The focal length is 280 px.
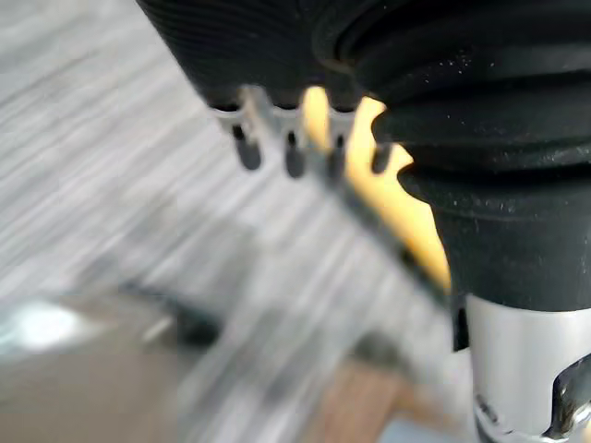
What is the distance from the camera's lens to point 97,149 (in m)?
0.454

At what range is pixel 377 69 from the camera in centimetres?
6.3

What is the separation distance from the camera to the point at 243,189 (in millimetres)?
551

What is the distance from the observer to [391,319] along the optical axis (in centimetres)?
65.5

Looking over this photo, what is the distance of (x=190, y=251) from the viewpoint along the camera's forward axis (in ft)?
1.606

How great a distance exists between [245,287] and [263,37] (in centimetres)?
48.1

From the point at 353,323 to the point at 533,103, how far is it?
23.97 inches

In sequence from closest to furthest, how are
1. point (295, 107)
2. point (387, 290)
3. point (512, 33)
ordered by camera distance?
1. point (512, 33)
2. point (295, 107)
3. point (387, 290)

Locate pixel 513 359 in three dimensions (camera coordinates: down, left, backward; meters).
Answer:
(0.037, -0.060, -0.080)

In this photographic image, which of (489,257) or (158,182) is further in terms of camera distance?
(158,182)

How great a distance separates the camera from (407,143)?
2.73 inches

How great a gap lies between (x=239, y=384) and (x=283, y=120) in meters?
0.487

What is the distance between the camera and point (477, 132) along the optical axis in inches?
2.06

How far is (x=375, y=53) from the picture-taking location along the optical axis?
0.060m

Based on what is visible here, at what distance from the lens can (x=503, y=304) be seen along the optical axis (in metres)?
0.072

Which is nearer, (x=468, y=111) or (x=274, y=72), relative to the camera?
(x=468, y=111)

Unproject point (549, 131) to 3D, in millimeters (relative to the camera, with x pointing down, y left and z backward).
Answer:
(-17, -42, -48)

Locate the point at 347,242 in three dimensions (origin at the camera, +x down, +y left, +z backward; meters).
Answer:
(0.029, -0.101, -0.639)

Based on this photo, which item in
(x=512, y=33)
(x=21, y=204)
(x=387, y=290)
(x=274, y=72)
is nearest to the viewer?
(x=512, y=33)

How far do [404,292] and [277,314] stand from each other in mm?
334

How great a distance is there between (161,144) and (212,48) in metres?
0.483

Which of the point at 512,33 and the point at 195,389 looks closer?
the point at 512,33
